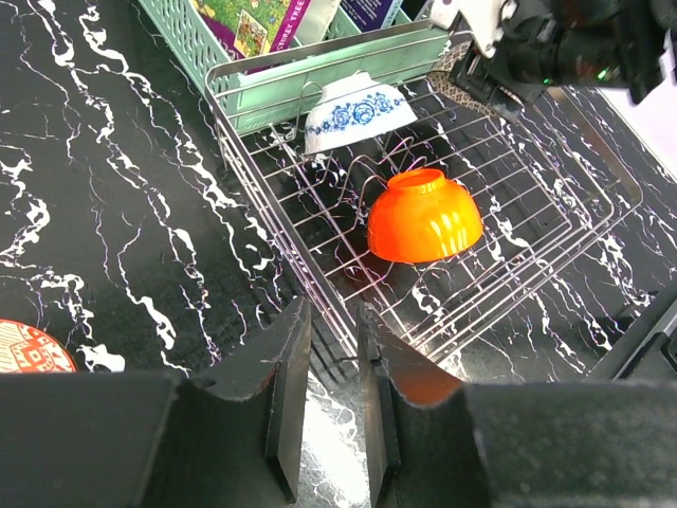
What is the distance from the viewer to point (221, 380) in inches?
3.00

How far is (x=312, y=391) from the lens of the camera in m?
0.382

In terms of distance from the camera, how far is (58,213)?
1.215ft

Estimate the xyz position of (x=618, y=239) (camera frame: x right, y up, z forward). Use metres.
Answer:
(0.409, 0.027, 0.600)

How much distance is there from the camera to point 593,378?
491 millimetres

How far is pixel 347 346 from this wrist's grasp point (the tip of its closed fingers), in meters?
0.261

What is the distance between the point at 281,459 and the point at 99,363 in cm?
33.2

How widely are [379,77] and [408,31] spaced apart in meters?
0.079

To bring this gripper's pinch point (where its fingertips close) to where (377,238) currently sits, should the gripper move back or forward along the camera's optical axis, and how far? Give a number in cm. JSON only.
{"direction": "forward", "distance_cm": 23.1}

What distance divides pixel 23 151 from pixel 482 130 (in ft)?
1.816

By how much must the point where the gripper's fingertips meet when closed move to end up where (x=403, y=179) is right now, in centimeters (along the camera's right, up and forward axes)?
(6.1, 9.2, 23.3)

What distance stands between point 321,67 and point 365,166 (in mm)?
126

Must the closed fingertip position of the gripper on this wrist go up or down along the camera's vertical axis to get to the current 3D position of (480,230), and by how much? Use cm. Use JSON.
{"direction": "up", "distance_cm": 4.5}

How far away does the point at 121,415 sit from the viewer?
0.104 ft

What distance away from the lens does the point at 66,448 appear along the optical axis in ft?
0.099

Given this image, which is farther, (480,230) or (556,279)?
(556,279)

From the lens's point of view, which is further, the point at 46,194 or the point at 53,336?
the point at 46,194

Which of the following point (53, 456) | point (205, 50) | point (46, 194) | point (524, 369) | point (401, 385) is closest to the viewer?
point (53, 456)

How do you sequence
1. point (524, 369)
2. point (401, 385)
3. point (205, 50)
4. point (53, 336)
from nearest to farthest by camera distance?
point (401, 385)
point (53, 336)
point (205, 50)
point (524, 369)

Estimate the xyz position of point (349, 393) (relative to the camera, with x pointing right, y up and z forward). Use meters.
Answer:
(0.009, -0.129, 0.392)

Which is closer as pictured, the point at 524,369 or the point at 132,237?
the point at 132,237

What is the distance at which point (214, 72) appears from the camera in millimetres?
353

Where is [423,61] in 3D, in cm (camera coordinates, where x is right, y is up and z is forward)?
(11.6, 27.2, 56.9)

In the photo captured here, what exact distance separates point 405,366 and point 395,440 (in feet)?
0.069

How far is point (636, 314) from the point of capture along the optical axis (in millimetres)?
555

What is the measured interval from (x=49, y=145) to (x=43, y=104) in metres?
0.049

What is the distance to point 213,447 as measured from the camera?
4.1cm
